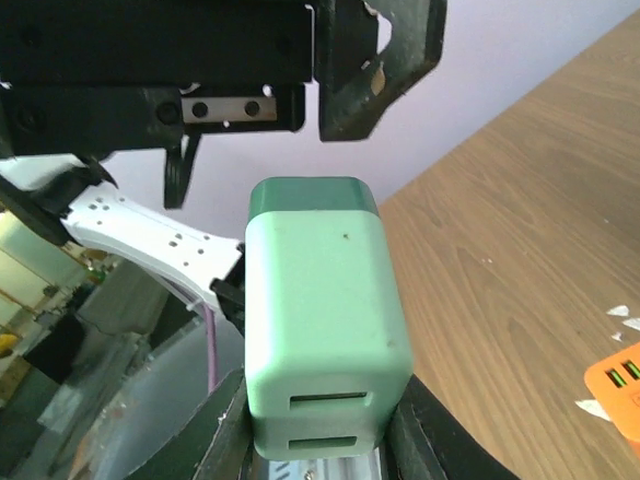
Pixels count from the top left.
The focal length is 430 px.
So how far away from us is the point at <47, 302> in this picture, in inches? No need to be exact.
approximately 145 inches
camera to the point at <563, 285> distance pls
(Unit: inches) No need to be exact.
approximately 13 inches
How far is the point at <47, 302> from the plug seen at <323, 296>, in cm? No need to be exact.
approximately 437 centimeters
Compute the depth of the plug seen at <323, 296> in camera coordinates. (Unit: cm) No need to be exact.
approximately 7 centimeters
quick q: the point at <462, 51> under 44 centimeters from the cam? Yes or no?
no
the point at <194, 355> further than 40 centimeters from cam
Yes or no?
yes
